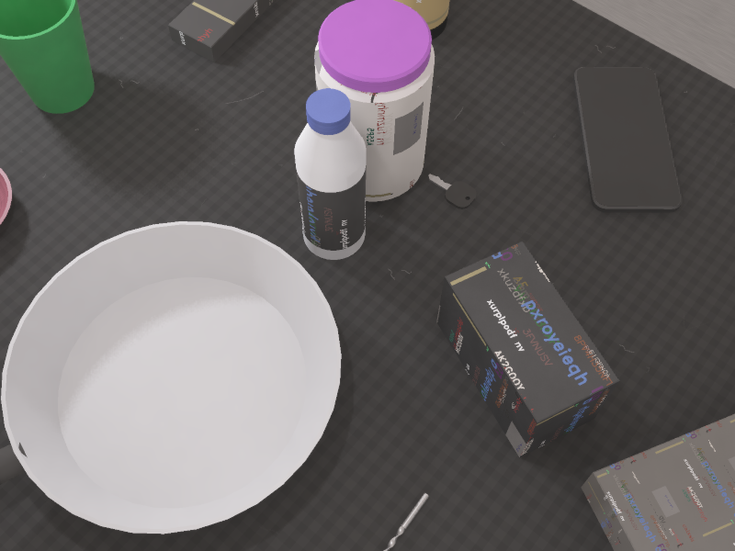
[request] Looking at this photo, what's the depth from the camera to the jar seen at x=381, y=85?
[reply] roughly 0.626 m
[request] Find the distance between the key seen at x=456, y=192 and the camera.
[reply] roughly 0.756 m
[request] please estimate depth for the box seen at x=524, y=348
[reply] roughly 0.606 m
